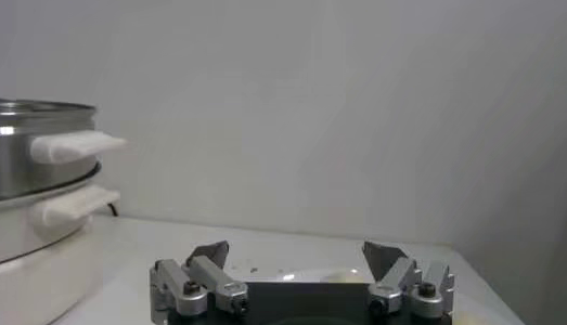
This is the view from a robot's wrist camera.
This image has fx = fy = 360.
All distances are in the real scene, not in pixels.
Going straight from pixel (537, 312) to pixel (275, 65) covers 661 mm.
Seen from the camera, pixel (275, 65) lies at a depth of 609 mm.
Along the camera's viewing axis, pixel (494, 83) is 586 mm out.
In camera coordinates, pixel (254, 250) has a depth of 579 mm.
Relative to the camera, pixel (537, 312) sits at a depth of 658 mm.
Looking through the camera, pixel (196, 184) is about 663 mm away.
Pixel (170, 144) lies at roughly 653 mm from the camera.
